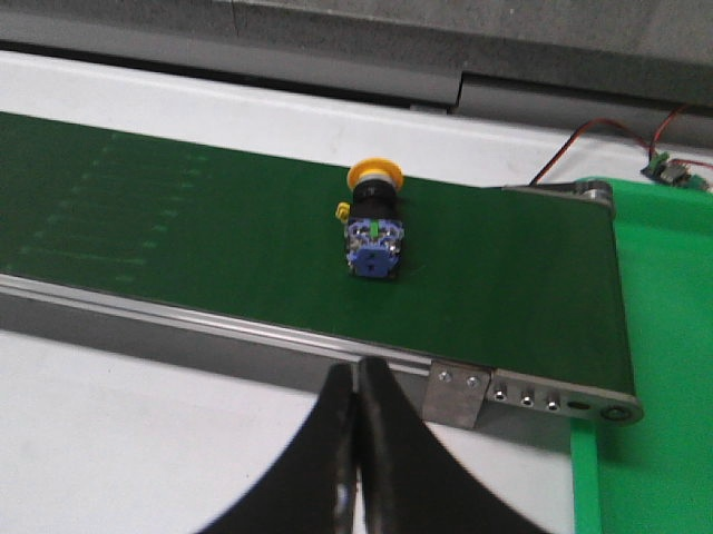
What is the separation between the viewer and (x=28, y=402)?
342mm

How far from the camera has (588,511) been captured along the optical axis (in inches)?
11.30

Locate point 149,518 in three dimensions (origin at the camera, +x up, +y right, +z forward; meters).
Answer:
(-0.146, -0.117, 0.305)

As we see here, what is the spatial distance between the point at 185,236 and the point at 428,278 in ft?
0.516

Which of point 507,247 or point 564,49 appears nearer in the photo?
point 507,247

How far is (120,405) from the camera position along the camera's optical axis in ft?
1.127

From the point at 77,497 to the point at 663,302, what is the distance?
0.401m

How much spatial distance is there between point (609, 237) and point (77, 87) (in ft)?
1.690

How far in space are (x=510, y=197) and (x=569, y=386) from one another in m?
0.142

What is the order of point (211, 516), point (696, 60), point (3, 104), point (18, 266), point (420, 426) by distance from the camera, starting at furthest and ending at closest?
1. point (3, 104)
2. point (696, 60)
3. point (18, 266)
4. point (211, 516)
5. point (420, 426)

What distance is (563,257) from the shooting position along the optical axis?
0.346m

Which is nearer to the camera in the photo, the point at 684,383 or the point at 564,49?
the point at 684,383

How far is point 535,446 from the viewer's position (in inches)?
13.02

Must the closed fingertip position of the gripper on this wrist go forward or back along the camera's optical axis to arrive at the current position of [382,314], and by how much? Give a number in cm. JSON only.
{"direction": "forward", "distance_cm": 20.0}

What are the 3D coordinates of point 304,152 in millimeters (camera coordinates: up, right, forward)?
(95, -52, 501)

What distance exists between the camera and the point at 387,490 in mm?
70

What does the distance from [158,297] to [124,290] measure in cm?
2.1

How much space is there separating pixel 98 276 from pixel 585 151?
0.415m

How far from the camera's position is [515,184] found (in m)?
0.480

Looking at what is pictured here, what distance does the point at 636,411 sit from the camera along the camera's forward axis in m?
0.287

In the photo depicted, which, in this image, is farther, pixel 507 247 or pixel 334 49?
pixel 334 49

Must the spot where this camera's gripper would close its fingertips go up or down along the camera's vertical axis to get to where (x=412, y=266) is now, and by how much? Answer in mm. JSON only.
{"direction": "up", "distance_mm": 25}

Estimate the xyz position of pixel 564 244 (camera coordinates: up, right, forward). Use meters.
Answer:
(0.007, 0.132, 0.354)

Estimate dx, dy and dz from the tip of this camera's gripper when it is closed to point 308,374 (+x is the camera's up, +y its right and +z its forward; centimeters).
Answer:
(-4.3, -3.4, 22.7)

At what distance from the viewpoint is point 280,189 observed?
0.380 metres

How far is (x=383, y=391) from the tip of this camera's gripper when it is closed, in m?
0.021

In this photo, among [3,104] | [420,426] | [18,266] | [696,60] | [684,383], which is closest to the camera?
[420,426]
